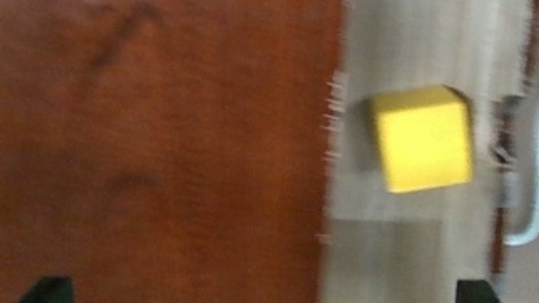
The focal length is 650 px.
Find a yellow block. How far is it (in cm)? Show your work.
Position in the image: (424, 123)
Endpoints: (416, 88), (432, 186)
Apparent span = sqrt((432 - 416)**2 + (186 - 88)**2) = 99 px
Physical span ~ 6.2 cm
Distance = focal length * physical span / apparent span = 650 * 6.2 / 99 = 40.7 cm
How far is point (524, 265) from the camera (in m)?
0.578
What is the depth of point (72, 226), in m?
0.341
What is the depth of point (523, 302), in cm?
58.5
